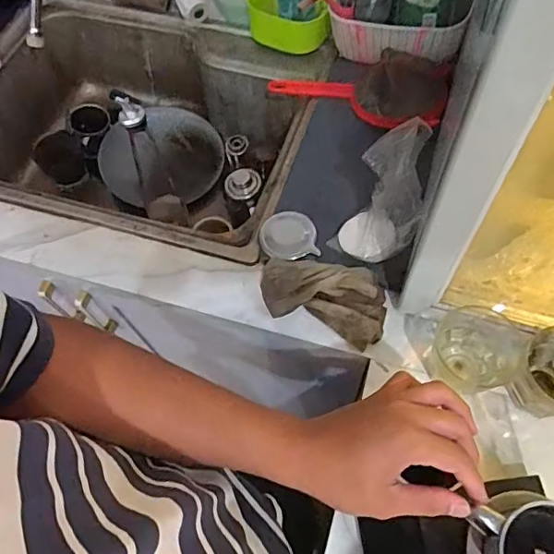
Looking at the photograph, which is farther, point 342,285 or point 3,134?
point 3,134

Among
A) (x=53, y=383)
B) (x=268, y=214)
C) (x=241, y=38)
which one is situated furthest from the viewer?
(x=241, y=38)

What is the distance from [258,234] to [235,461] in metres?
0.35

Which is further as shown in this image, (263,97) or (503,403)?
(263,97)

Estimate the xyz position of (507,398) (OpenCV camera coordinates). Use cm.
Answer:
(26.2, 13.8, 58.5)

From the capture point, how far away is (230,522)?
1.154 feet

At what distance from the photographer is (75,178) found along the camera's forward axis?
948 millimetres

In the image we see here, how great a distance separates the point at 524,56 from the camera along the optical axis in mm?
284

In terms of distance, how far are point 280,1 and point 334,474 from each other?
734mm

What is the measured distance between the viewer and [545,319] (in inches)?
21.10

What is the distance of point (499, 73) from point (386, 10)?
531 mm

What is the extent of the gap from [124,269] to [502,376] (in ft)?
1.54

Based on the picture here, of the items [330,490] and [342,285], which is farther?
[342,285]

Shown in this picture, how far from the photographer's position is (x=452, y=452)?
36.9 centimetres

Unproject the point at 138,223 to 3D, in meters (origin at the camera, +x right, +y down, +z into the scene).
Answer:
(-0.188, -0.072, 0.699)

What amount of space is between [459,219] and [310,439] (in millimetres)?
214

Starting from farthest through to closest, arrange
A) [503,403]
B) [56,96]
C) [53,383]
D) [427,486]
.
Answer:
1. [56,96]
2. [503,403]
3. [427,486]
4. [53,383]

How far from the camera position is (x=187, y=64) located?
0.92 metres

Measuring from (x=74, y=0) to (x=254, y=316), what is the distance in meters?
0.70

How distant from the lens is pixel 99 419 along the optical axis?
1.164ft

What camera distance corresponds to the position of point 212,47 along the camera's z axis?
34.26 inches

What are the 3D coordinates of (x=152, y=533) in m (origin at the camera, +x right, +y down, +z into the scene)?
(-0.065, 0.133, 0.267)

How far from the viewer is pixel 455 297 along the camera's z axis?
1.827 feet
